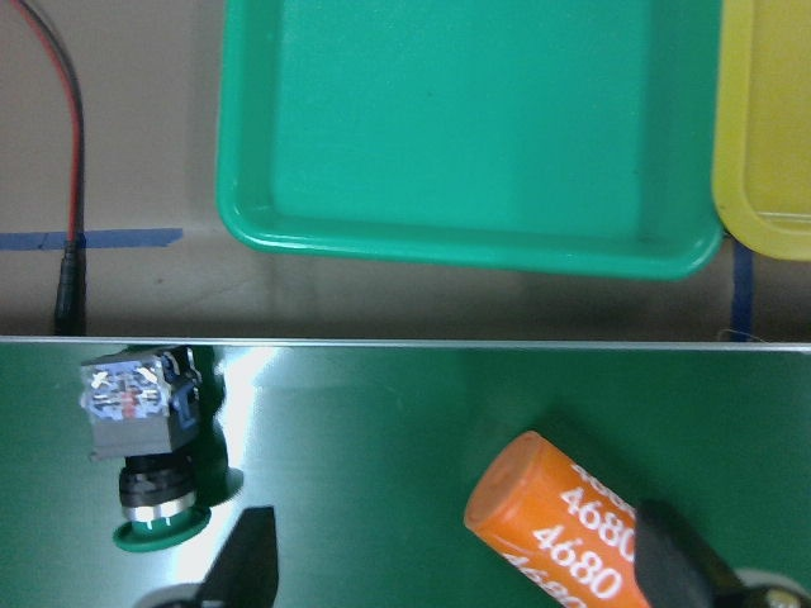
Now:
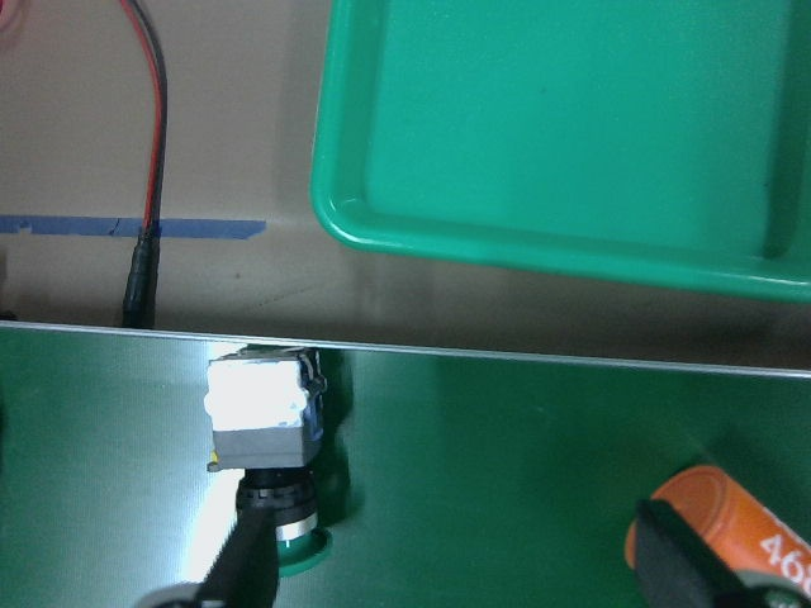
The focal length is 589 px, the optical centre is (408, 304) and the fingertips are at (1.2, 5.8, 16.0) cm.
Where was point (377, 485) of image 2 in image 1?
[250, 465]
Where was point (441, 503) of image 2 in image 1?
[307, 479]
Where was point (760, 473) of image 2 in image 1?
[582, 435]
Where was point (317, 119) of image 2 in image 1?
[218, 130]
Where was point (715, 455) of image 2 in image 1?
[548, 422]
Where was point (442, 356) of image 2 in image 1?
[304, 346]
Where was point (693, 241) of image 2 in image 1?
[565, 228]
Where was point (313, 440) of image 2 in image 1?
[183, 427]
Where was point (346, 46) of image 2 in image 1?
[239, 61]
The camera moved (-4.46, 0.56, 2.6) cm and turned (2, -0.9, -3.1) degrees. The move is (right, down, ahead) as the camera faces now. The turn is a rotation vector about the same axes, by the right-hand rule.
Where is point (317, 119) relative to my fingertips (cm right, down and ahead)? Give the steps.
In image 1: (218, 130)
Lens distortion: small
Corrected for the turn = (218, 130) rotated by (-2, 0.9, 3.1) degrees = (239, 143)
Disparity in x = 239 - 317 = -78 px
Pixels from centre = 239 - 408 = -169 px
Depth = (focal length * move right - pixels from centre * move ahead) / disparity = (589 * (-4.46) - (-169) * 2.6) / (-78) = (-2626.94 - (-439.4)) / (-78) = -2187.54 / (-78) = 28.0 cm
Right of the camera = (x - centre x) * depth / focal length = (317 - 408) * 28.0 / 589 = -4.3 cm
Down from the camera = (y - centre y) * depth / focal length = (119 - 304) * 28.0 / 589 = -8.8 cm
From the fingertips = (right, down, depth) - fingertips = (-4.3, -8.8, 28.0) - (1.2, 5.8, 16.0) = (-5.5, -14.6, 12.0) cm
Would the fingertips close on that exact spot? no
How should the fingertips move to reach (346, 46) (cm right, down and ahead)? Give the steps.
In image 1: (239, 61)
Lens distortion: small
Corrected for the turn = (239, 61) rotated by (-2, 0.9, 3.1) degrees = (264, 77)
Disparity in x = 264 - 346 = -82 px
Pixels from centre = 264 - 408 = -144 px
Depth = (focal length * move right - pixels from centre * move ahead) / disparity = (589 * (-4.46) - (-144) * 2.6) / (-82) = (-2626.94 - (-374.4)) / (-82) = -2252.54 / (-82) = 27.5 cm
Right of the camera = (x - centre x) * depth / focal length = (346 - 408) * 27.5 / 589 = -2.9 cm
Down from the camera = (y - centre y) * depth / focal length = (46 - 304) * 27.5 / 589 = -12.0 cm
From the fingertips = (right, down, depth) - fingertips = (-2.9, -12.0, 27.5) - (1.2, 5.8, 16.0) = (-4.1, -17.8, 11.5) cm
Would the fingertips close on that exact spot? no
